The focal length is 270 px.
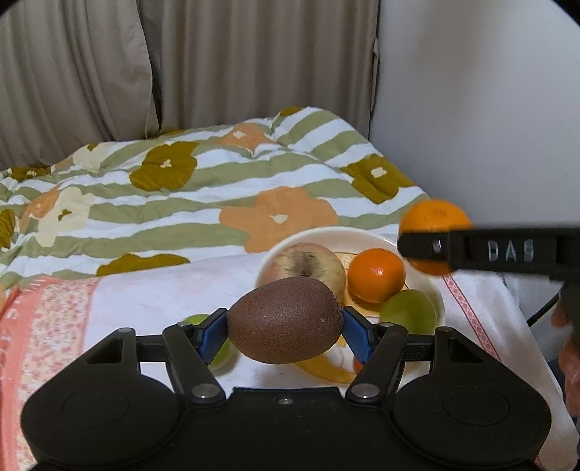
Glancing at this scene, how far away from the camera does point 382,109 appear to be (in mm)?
1124

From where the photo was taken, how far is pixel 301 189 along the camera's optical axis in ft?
2.373

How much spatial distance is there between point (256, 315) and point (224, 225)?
523 millimetres

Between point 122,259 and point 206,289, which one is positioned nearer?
point 206,289

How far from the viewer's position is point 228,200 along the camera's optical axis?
2.324 ft

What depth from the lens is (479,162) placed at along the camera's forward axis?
26.40 inches

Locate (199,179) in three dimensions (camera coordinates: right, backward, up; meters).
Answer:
(-0.253, -0.747, 0.213)

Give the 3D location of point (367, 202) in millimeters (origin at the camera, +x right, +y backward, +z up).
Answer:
(221, -700, 132)

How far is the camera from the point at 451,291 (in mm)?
294

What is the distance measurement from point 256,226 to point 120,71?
87.3cm

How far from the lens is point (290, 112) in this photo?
1017mm

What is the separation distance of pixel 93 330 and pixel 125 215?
0.519m

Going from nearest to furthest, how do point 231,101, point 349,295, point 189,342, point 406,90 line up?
point 189,342
point 349,295
point 406,90
point 231,101

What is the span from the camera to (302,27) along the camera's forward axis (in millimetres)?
891

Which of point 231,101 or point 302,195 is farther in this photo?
point 231,101

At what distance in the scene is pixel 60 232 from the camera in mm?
607

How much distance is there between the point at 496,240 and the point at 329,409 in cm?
8.4

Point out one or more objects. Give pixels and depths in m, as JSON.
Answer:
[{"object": "green fruit", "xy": [407, 315], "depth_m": 0.217}, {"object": "pale red apple", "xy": [309, 263], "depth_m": 0.237}, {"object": "brown kiwi", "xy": [285, 320], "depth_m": 0.126}, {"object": "cream plate", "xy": [377, 237], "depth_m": 0.311}, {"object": "small orange mandarin", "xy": [377, 275], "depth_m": 0.251}]
